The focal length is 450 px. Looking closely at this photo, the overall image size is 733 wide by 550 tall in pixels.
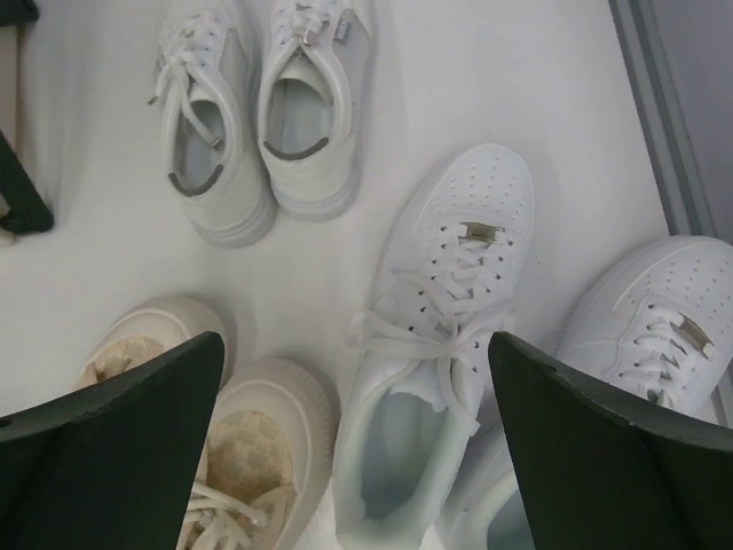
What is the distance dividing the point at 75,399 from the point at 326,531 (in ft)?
0.96

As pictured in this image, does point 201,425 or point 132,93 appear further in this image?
point 132,93

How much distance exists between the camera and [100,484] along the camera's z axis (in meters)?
0.08

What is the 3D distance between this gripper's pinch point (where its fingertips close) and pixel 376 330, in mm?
127

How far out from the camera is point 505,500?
0.781 feet

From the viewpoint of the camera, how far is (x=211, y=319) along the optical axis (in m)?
0.34

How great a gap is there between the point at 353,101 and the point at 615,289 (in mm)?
223

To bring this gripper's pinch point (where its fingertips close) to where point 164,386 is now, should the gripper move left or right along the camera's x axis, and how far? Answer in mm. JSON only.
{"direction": "left", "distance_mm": 43}

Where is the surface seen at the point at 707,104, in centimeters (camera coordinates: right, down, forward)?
(27.4, -14.0, 35.7)

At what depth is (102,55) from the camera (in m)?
0.42

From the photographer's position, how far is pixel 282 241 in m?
0.37

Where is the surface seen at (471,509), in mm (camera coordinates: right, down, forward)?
(56, 123, 237)

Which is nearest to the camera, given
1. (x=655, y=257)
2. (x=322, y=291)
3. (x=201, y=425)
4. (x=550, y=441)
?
(x=550, y=441)

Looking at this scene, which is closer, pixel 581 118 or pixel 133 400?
pixel 133 400

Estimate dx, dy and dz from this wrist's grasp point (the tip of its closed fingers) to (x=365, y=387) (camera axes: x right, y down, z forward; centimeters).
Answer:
(0.3, 4.2, 10.7)

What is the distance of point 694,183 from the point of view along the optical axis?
0.35 meters

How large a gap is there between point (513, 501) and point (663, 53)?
0.39 m

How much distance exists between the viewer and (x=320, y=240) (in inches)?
14.55

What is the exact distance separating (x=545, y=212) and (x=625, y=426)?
1.022 feet

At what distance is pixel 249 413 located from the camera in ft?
0.98

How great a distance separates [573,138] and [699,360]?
0.20m

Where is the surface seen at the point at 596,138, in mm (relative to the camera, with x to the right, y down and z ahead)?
(189, -116, 365)

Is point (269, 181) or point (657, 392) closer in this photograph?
point (657, 392)

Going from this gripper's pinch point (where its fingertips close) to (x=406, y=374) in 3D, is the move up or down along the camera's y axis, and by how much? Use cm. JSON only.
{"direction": "down", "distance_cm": 3.1}

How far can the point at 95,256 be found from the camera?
0.38 meters

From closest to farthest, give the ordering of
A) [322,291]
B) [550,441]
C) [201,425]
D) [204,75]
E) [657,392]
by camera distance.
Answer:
[550,441] < [201,425] < [657,392] < [204,75] < [322,291]

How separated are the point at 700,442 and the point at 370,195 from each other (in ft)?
1.08
